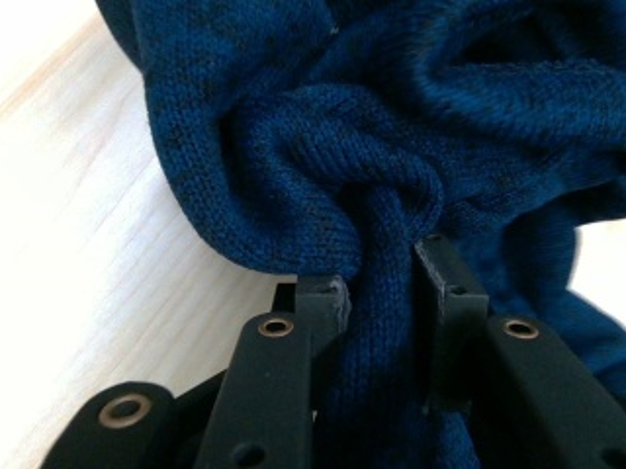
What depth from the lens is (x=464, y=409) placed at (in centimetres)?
8.0

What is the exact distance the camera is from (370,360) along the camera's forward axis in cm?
8.1

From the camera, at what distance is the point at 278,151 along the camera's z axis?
9.0 cm

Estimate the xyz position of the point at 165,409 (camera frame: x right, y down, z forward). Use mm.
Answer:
(-20, 24, 59)

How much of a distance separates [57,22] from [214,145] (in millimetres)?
135

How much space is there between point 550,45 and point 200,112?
0.088 metres

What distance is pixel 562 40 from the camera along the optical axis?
0.336 feet

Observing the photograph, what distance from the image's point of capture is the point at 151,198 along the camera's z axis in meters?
0.164

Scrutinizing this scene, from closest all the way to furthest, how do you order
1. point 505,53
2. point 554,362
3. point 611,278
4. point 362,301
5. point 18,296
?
point 554,362 → point 362,301 → point 505,53 → point 18,296 → point 611,278

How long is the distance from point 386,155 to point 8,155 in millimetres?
142

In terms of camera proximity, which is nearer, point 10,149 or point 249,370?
point 249,370

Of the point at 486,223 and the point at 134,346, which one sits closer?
the point at 486,223

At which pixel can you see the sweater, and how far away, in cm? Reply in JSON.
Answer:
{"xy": [429, 118], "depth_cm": 9.1}

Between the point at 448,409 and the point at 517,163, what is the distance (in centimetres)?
6.0

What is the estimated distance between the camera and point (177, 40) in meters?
0.084

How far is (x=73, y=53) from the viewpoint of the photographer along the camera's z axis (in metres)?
0.171

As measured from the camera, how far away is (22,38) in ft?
0.553

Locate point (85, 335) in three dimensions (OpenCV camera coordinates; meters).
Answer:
(-0.078, 0.035, 0.149)
